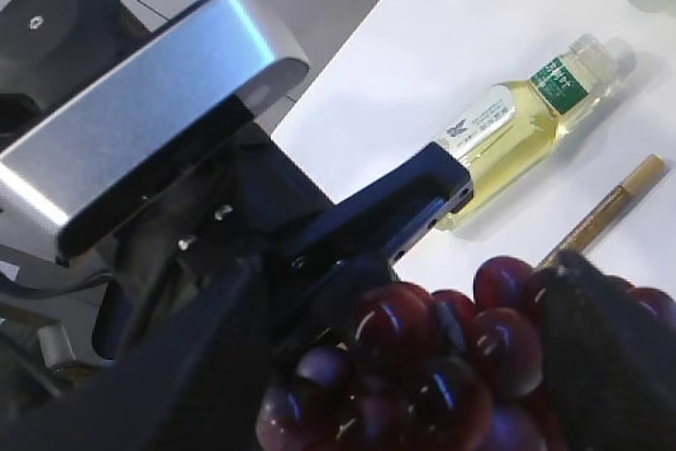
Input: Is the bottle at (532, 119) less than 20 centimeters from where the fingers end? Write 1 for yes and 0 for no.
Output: 0
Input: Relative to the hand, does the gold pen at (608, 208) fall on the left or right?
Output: right
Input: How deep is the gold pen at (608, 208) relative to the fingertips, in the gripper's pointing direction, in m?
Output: 0.289
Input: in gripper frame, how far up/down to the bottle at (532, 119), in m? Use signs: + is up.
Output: -0.119
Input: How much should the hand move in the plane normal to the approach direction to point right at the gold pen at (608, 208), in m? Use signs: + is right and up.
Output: 0.156, -0.161
